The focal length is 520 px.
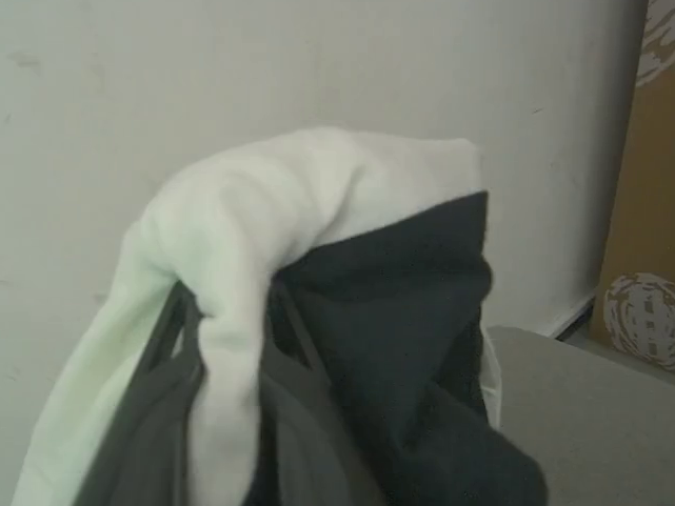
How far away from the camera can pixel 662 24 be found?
0.872 m

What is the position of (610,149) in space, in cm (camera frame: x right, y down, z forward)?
(51.0, -19.8, 106.4)

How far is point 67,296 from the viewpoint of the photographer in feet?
1.421

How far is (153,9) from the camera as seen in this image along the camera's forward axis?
1.313 ft

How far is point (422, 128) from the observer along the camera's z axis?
670 millimetres

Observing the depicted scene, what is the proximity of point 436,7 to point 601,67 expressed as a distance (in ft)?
1.503

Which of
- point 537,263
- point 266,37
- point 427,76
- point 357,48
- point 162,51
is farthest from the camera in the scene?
point 537,263

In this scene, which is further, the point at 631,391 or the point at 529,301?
the point at 529,301

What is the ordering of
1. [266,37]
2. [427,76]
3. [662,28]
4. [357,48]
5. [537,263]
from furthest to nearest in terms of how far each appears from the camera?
[537,263] > [662,28] > [427,76] > [357,48] > [266,37]

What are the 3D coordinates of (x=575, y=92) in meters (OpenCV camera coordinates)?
(0.387, -0.267, 0.909)

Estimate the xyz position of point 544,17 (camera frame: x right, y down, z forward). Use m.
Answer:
(0.296, -0.341, 0.779)

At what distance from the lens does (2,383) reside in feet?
1.373

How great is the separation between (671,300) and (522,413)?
64.5 cm

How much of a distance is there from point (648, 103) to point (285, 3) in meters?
0.739

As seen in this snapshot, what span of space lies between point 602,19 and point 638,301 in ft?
1.874

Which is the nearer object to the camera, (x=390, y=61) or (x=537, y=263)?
(x=390, y=61)

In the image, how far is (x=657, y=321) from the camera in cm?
114.6

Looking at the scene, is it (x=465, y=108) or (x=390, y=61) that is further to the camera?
(x=465, y=108)

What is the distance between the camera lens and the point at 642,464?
568 millimetres

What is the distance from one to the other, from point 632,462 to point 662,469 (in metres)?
0.026

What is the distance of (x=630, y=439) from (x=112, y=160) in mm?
587

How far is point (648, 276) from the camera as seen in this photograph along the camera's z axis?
1114mm

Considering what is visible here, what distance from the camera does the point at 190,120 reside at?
0.456 metres
